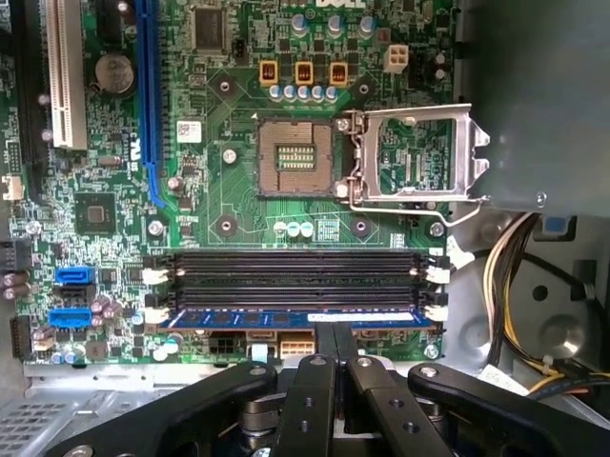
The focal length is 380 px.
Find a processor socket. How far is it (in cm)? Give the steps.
Pixel: (296, 157)
Edge pixels: (295, 120), (295, 195)
Size in pixels = 195 - 120 = 75 px
Actual size ≈ 4.0 cm
Distance from the camera = focal length × actual size / size in pixels = 380 × 4.0 / 75 = 20.3 cm
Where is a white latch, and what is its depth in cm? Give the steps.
Pixel: (437, 310)
Edge pixels: (424, 313), (448, 313)
Size in pixels = 448 - 424 = 24 px
Actual size ≈ 1.2 cm
Distance from the camera = focal length × actual size / size in pixels = 380 × 1.2 / 24 = 19.0 cm
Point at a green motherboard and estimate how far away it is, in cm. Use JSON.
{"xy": [220, 204], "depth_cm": 20.7}
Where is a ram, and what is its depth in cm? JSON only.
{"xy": [296, 317], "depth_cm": 19.9}
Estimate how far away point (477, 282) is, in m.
0.227
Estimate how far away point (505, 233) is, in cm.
20.5
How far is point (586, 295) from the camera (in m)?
0.227
